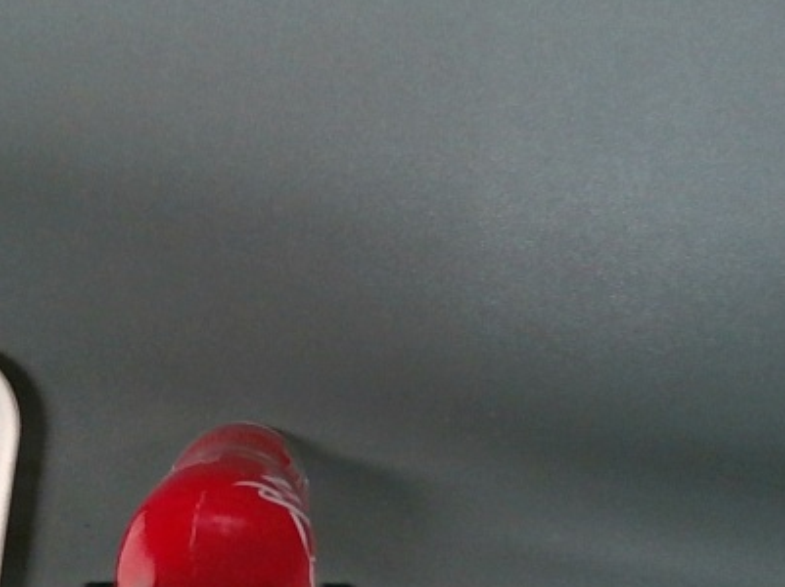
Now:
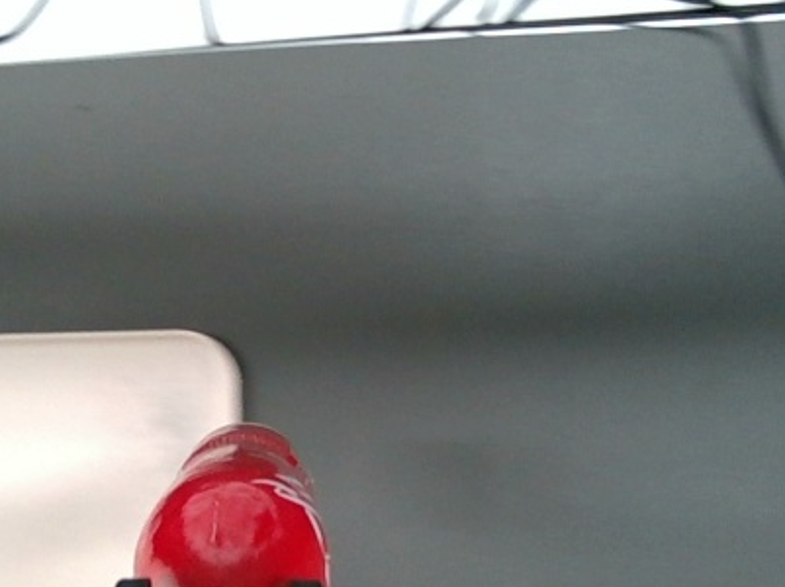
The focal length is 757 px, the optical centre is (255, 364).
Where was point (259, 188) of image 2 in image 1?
[115, 130]
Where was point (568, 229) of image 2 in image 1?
[594, 287]
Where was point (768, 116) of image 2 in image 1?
out of view
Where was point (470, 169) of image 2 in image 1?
[459, 161]
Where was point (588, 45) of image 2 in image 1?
out of view
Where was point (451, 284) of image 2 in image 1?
[393, 340]
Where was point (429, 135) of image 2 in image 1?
[403, 95]
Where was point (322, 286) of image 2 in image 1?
[187, 306]
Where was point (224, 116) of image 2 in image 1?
[80, 2]
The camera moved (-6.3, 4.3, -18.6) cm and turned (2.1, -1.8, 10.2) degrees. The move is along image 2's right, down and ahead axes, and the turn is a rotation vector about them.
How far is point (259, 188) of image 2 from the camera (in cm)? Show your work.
Same point in image 1: (115, 130)
Lens distortion: small
With the camera's turn undone = (115, 130) rotated by (-2.1, 1.8, -10.2) degrees = (105, 187)
Disparity in x = 105 - 259 = -154 px
Pixels from centre = 105 - 255 = -150 px
Depth = (focal length * move right - pixels from centre * move ahead) / disparity = (757 * (-6.3) - (-150) * (-18.6)) / (-154) = (-4769.1 - 2790) / (-154) = -7559.1 / (-154) = 49.1 cm
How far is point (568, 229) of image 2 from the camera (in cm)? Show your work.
Same point in image 1: (594, 287)
Lens distortion: small
With the camera's turn undone = (594, 287) rotated by (-2.1, 1.8, -10.2) degrees = (604, 252)
Disparity in x = 604 - 568 = 36 px
Pixels from centre = 604 - 255 = 349 px
Depth = (focal length * move right - pixels from centre * move ahead) / disparity = (757 * (-6.3) - 349 * (-18.6)) / 36 = (-4769.1 - (-6491.4)) / 36 = 1722.3 / 36 = 47.8 cm
